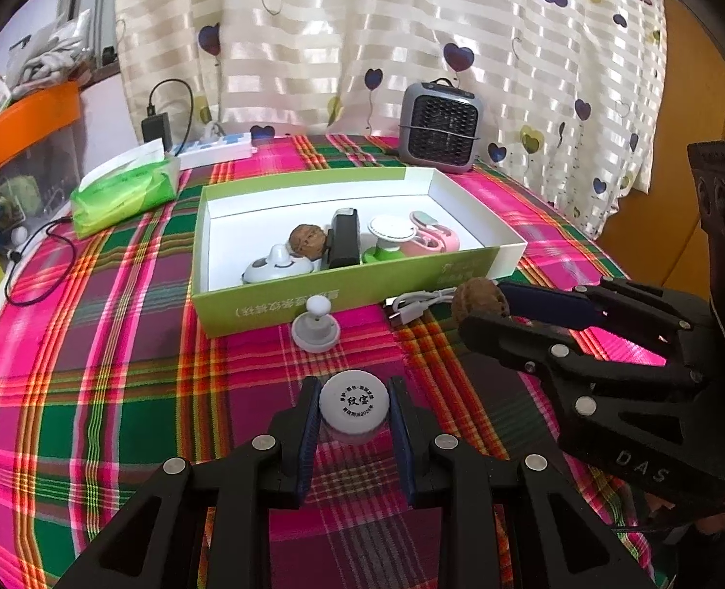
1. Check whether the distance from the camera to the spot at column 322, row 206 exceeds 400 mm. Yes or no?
No.
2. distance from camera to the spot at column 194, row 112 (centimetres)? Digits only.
37.7
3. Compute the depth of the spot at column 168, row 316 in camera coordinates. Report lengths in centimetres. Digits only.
16.6
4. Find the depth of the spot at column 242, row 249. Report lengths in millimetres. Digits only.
219
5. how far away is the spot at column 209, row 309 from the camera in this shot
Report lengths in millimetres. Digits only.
142
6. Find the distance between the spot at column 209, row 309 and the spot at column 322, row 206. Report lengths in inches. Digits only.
6.7
